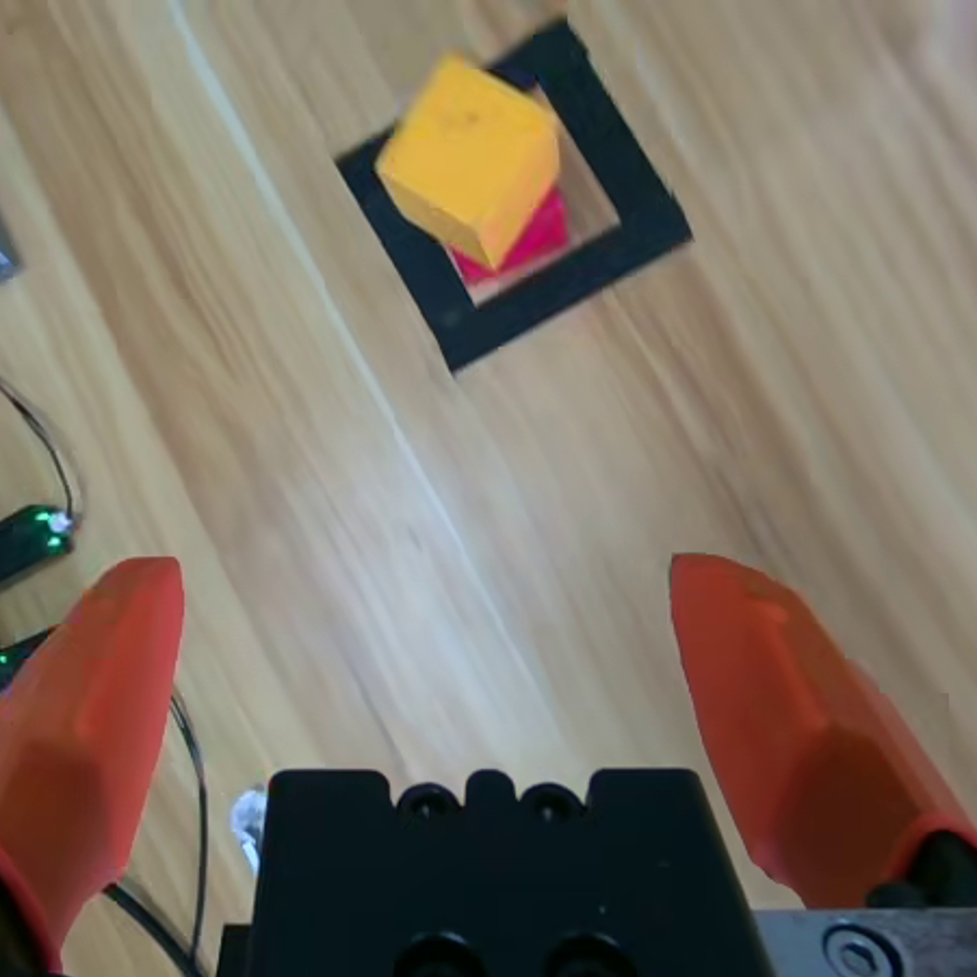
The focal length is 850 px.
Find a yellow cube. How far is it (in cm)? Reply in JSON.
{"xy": [471, 152], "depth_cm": 25.0}
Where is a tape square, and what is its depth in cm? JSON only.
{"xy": [611, 163], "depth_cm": 31.9}
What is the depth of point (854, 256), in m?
0.300
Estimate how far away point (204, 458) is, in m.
0.353
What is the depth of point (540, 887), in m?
0.072
